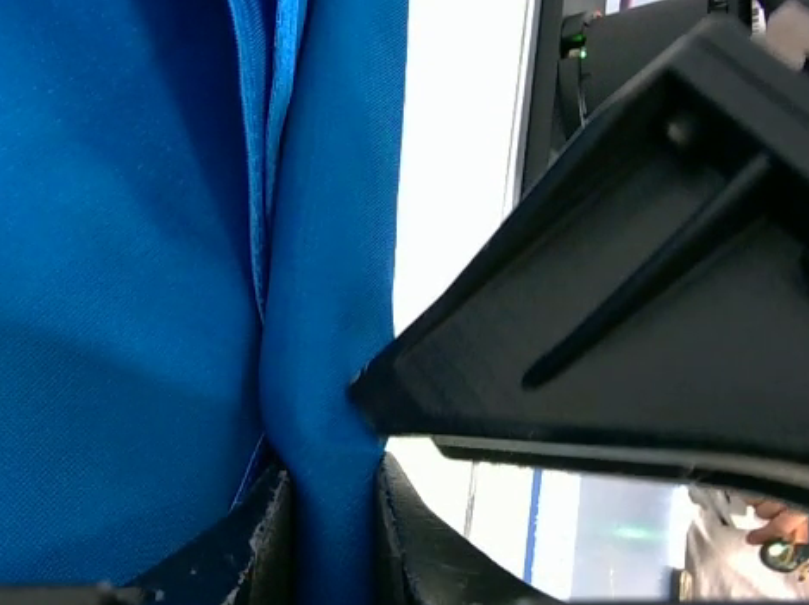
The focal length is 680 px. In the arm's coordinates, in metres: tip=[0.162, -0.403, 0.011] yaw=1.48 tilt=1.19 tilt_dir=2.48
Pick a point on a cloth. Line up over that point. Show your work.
Cloth: pixel (85, 202)
Spot straight below the gripper: (292, 463)
Gap right in the picture ≈ -0.055 m
Gap up in the picture ≈ 0.047 m
Picture right, in the arm's axes = (cos(yaw), sin(yaw)) = (cos(1.48), sin(1.48)) = (0.091, 0.996)
Picture up, in the arm's axes = (-sin(yaw), cos(yaw)) = (-0.996, 0.091)
Move = gap right × picture right + gap up × picture up = -0.055 × (0.091, 0.996) + 0.047 × (-0.996, 0.091) = (-0.052, -0.051) m
Target = tip + move = (0.162, -0.403) + (-0.052, -0.051) = (0.110, -0.454) m
Length of the move = √((-0.052)² + (-0.051)²) = 0.073 m
Lined up before the move (within 0.02 m)? 0.073 ≥ 0.02, so no
